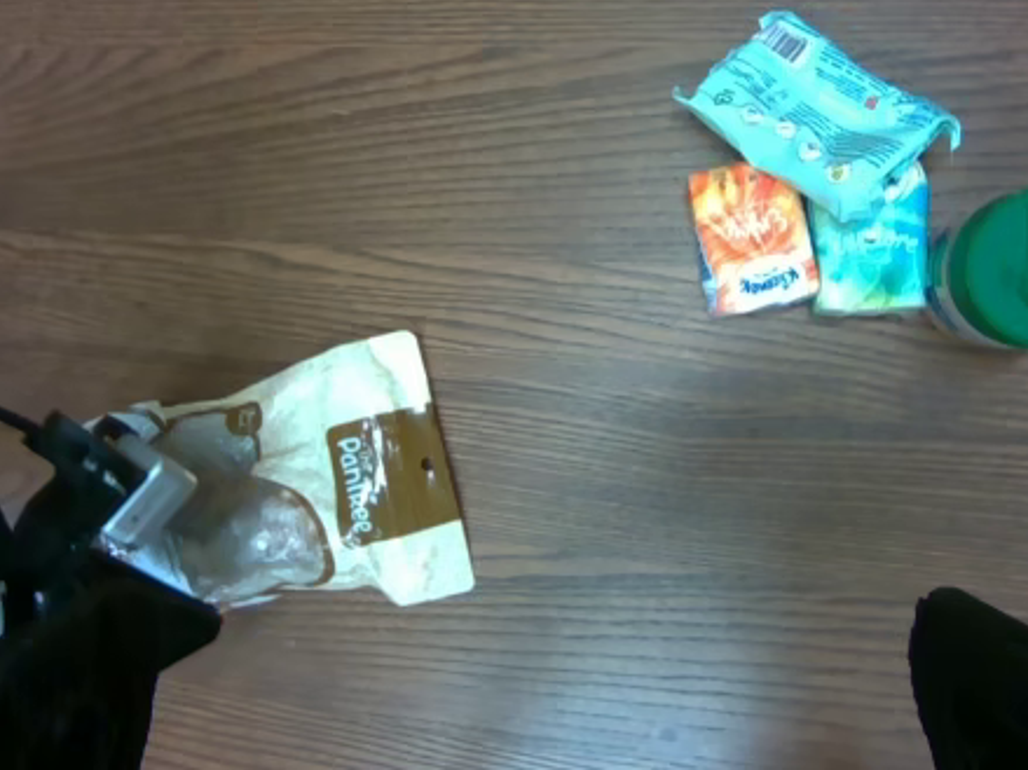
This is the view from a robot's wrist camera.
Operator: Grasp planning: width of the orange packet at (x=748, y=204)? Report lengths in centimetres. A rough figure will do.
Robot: 5 centimetres
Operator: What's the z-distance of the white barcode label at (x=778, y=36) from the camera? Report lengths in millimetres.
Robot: 377 millimetres
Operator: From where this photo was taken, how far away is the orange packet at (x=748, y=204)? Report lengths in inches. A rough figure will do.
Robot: 15 inches
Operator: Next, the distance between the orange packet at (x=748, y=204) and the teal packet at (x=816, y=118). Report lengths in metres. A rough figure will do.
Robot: 0.05 metres
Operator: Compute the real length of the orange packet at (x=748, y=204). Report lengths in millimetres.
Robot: 75 millimetres
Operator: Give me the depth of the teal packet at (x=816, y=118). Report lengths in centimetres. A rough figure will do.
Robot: 36 centimetres
